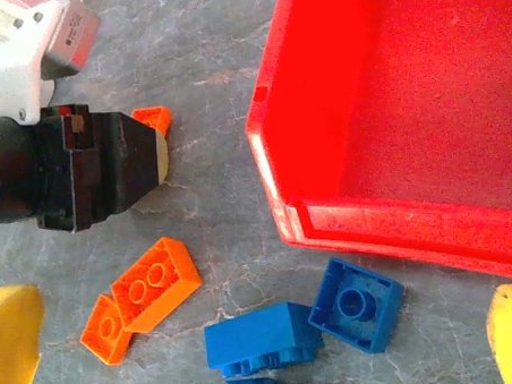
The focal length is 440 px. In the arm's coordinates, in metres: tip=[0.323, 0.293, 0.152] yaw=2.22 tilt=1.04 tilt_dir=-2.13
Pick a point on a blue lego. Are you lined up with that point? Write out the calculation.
Blue lego: pixel (357, 305)
Spot straight below the gripper: (423, 340)
Error right in the picture ≈ -0.024 m
Error up in the picture ≈ 0.015 m
Picture right, in the arm's axes = (cos(yaw), sin(yaw)) = (cos(2.22), sin(2.22)) = (-0.605, 0.797)
Picture up, in the arm's axes = (-sin(yaw), cos(yaw)) = (-0.797, -0.605)
Move = error right × picture right + error up × picture up = -0.024 × (-0.605, 0.797) + 0.015 × (-0.797, -0.605) = (0.003, -0.028) m
Goal = tip + move = (0.323, 0.293) + (0.003, -0.028) = (0.326, 0.265) m
Distance to move = √(0.003² + (-0.028)²) = 0.028 m
Lined up (within 0.02 m)? 0.028 ≥ 0.02, so no
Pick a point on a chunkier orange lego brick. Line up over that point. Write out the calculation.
Chunkier orange lego brick: pixel (159, 116)
Spot straight below the gripper: (423, 340)
Error right in the picture ≈ -0.164 m
Error up in the picture ≈ 0.157 m
Picture right, in the arm's axes = (cos(yaw), sin(yaw)) = (cos(2.22), sin(2.22)) = (-0.605, 0.797)
Picture up, in the arm's axes = (-sin(yaw), cos(yaw)) = (-0.797, -0.605)
Move = error right × picture right + error up × picture up = -0.164 × (-0.605, 0.797) + 0.157 × (-0.797, -0.605) = (-0.026, -0.226) m
Goal = tip + move = (0.323, 0.293) + (-0.026, -0.226) = (0.297, 0.067) m
Distance to move = √((-0.026)² + (-0.226)²) = 0.227 m
Lined up to begin with (within 0.02 m)? 0.227 ≥ 0.02, so no
